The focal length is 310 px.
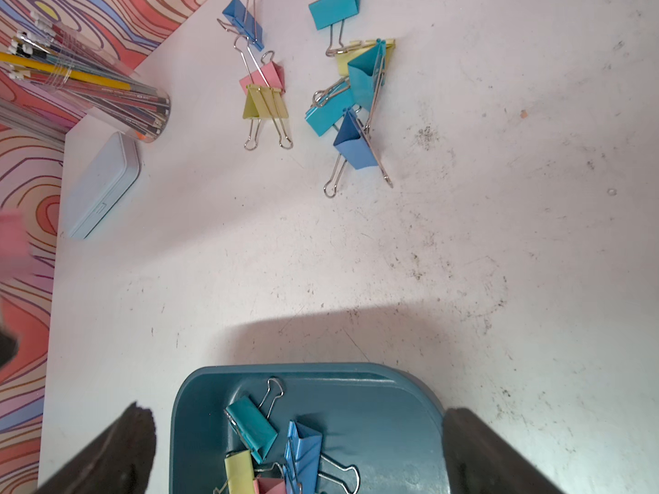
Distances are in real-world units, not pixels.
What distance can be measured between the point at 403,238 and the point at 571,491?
0.611ft

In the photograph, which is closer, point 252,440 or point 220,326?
point 252,440

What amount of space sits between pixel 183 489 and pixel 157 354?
16.6 centimetres

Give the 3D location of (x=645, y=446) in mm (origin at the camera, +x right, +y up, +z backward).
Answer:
(182, -108, -192)

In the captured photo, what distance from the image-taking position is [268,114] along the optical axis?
0.350m

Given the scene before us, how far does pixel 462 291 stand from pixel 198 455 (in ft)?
0.943

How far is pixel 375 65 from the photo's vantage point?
0.874ft

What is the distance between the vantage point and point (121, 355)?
422 mm

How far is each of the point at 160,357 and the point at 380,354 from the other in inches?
11.63

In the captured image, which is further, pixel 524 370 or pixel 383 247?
pixel 383 247

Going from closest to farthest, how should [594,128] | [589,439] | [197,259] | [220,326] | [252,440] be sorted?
[589,439] → [594,128] → [252,440] → [220,326] → [197,259]

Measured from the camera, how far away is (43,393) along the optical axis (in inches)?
21.53

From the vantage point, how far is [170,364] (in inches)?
14.73

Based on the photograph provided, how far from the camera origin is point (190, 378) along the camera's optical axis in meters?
0.273

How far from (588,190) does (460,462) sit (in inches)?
8.57

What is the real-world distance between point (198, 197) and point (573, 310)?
1.332ft

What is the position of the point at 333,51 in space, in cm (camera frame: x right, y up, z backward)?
(0.3, 20.2, -34.5)

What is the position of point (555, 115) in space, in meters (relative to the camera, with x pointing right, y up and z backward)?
(0.167, 0.091, -0.244)

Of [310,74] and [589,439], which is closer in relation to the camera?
[589,439]

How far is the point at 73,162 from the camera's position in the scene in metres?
0.630

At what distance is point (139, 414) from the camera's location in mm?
84

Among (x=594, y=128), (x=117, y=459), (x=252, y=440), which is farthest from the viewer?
(x=252, y=440)

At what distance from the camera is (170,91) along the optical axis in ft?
1.609
